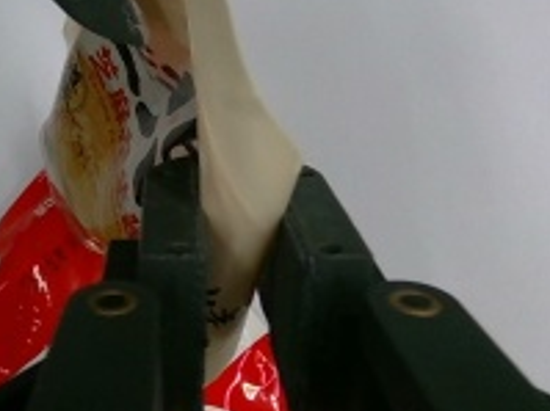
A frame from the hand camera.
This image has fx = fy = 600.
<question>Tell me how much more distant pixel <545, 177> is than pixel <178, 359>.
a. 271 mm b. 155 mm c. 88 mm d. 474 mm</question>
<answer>a. 271 mm</answer>
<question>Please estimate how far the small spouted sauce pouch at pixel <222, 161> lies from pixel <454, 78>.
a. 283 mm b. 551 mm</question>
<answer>a. 283 mm</answer>
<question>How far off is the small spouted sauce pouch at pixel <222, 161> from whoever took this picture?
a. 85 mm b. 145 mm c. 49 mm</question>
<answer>a. 85 mm</answer>
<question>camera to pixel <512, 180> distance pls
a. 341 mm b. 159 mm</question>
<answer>a. 341 mm</answer>
